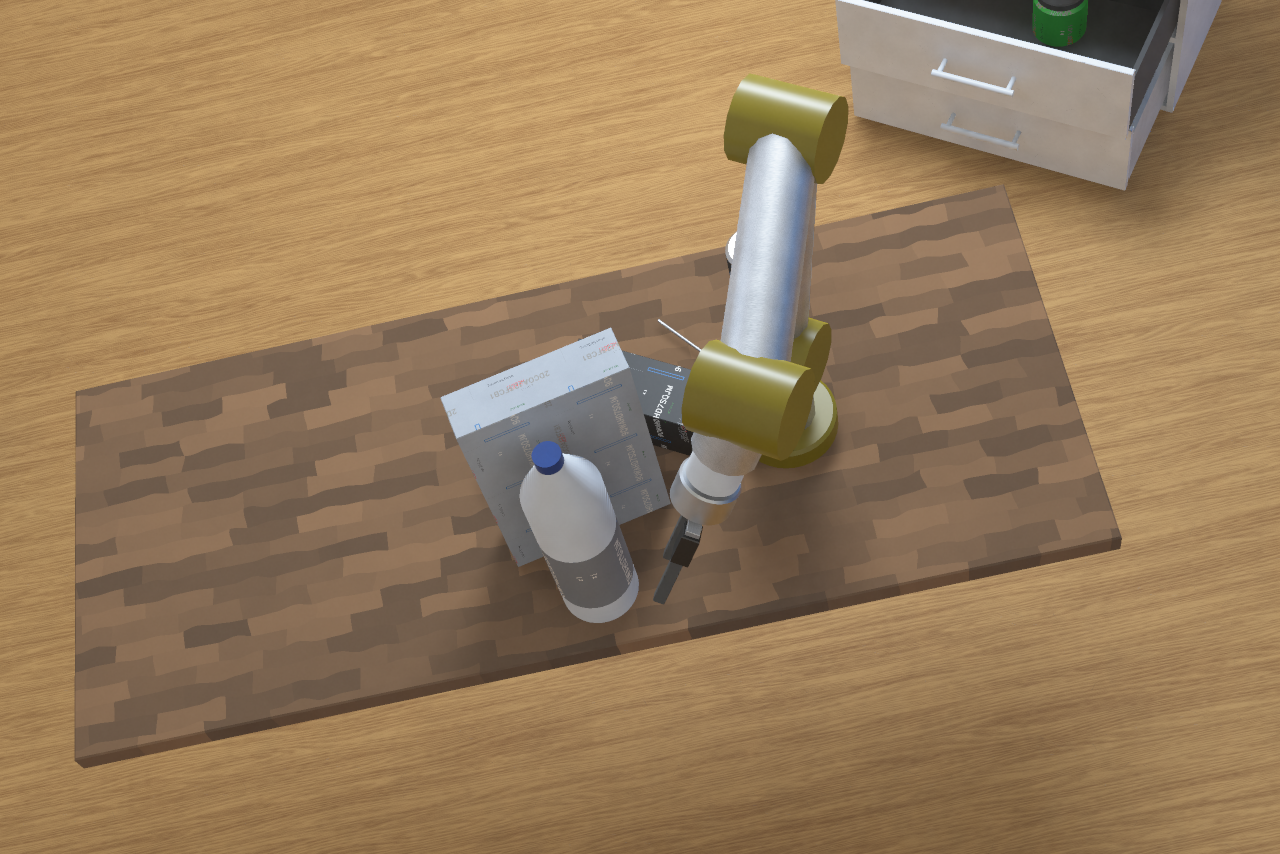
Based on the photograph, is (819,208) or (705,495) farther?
(819,208)

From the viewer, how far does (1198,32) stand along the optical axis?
308.3 centimetres

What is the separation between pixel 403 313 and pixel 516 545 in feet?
3.73

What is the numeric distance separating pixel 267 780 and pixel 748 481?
102.6cm

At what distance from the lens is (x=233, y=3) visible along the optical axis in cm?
358.3

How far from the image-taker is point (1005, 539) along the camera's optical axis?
205.4 cm

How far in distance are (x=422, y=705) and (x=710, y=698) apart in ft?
1.43

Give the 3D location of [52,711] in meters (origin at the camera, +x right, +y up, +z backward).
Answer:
(-0.909, -0.440, -2.869)

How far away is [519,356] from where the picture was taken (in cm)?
227.8

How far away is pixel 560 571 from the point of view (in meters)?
1.98

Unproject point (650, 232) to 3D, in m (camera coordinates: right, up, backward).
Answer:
(0.018, 0.331, -3.152)

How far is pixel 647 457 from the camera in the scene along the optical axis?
204.0cm

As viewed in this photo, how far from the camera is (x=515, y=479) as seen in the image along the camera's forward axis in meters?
1.98

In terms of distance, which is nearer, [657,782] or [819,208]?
[657,782]

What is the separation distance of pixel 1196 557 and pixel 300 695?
1.35 metres

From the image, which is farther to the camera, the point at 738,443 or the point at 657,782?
the point at 657,782

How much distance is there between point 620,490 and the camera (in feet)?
6.81
